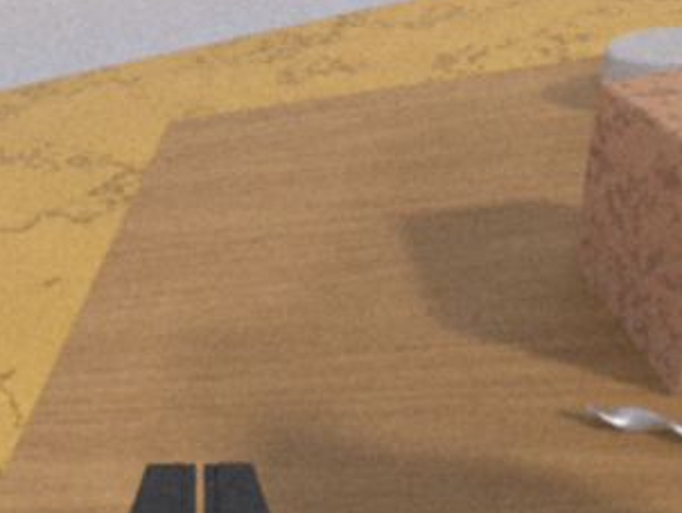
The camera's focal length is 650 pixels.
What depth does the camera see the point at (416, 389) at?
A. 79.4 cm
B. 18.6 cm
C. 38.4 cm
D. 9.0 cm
B. 18.6 cm
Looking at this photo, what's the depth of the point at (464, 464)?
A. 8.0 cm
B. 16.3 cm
B. 16.3 cm
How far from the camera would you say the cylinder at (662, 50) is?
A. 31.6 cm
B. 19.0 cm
A. 31.6 cm
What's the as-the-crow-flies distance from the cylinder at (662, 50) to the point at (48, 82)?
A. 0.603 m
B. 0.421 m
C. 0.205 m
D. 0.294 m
B. 0.421 m
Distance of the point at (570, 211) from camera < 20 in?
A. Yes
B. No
A. Yes
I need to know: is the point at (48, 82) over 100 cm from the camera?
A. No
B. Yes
A. No
